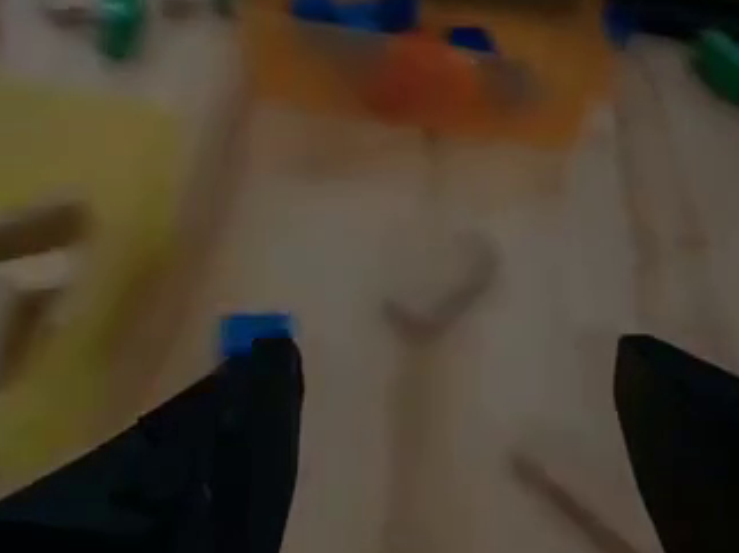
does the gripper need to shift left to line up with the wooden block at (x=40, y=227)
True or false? true
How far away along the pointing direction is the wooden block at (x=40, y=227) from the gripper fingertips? 26.4 cm
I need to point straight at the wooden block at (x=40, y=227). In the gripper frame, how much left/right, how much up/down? left 19.9 cm, down 6.7 cm
